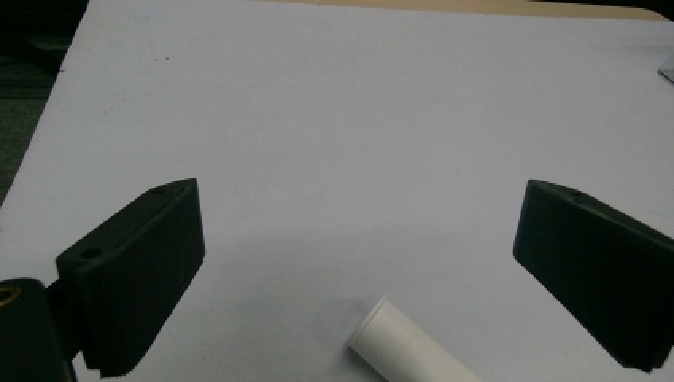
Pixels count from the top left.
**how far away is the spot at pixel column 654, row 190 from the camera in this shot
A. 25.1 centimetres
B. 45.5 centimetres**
A. 25.1 centimetres

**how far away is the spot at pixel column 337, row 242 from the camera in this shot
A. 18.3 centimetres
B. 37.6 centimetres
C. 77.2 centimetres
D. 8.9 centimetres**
A. 18.3 centimetres

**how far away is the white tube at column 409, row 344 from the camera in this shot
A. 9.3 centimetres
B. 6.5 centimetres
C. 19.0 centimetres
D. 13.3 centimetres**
D. 13.3 centimetres

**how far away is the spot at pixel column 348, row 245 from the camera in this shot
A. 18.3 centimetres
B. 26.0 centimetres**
A. 18.3 centimetres

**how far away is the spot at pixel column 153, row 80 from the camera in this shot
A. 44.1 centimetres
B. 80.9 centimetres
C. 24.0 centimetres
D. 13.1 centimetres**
C. 24.0 centimetres

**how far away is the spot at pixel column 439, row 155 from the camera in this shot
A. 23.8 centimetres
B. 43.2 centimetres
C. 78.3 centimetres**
A. 23.8 centimetres

